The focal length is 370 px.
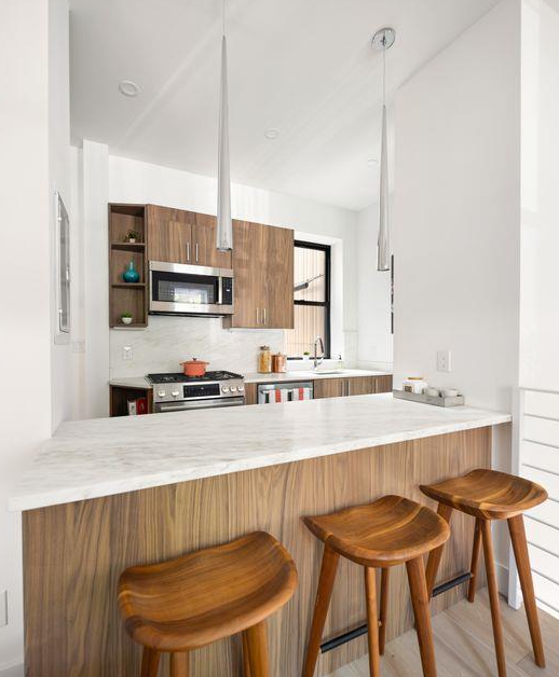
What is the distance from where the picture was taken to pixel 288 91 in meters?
2.44

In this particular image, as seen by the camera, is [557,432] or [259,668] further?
[557,432]

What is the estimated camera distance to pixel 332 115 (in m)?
2.70

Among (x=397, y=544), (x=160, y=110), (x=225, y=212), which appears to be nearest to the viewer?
(x=397, y=544)

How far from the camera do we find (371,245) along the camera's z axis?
4526 millimetres

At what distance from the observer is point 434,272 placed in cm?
212

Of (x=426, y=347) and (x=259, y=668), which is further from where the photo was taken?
(x=426, y=347)

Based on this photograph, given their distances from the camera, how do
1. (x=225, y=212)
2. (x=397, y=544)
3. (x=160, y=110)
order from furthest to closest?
(x=160, y=110) → (x=225, y=212) → (x=397, y=544)

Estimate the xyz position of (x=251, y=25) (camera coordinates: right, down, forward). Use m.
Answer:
(-0.14, -1.59, 1.93)

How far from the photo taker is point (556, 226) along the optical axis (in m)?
1.86

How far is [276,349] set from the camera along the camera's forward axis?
13.5 feet

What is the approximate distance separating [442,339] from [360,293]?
2.70 meters

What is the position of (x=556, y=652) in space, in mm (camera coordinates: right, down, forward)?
(1084, 1234, 1435)

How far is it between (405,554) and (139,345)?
2911mm

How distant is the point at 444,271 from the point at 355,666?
1.86 meters

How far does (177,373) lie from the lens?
136 inches

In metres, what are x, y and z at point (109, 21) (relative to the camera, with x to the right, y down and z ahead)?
(-0.86, -1.60, 1.91)

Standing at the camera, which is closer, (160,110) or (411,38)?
(411,38)

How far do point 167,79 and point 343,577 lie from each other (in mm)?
2852

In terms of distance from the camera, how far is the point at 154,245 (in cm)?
315

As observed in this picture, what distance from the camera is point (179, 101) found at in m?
2.55

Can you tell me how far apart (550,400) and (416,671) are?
4.70 ft

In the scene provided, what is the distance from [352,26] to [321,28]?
158 millimetres
